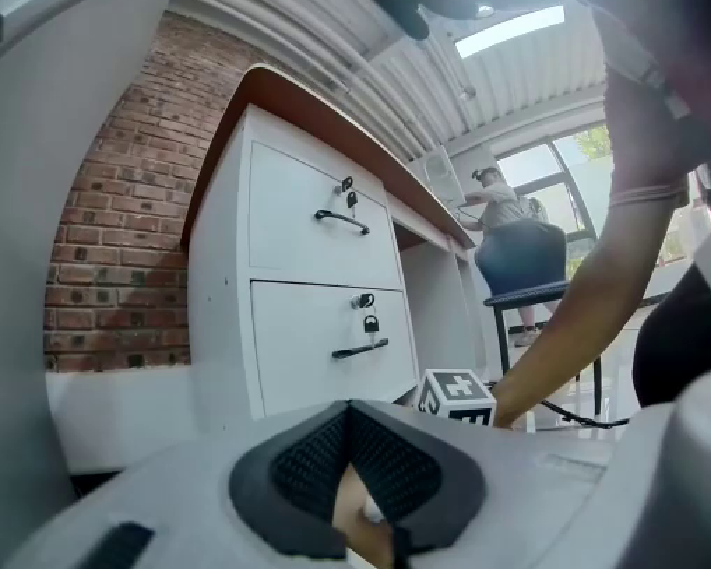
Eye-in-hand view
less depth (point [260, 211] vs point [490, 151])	Point [260, 211].
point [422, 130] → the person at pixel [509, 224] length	196.0 cm.
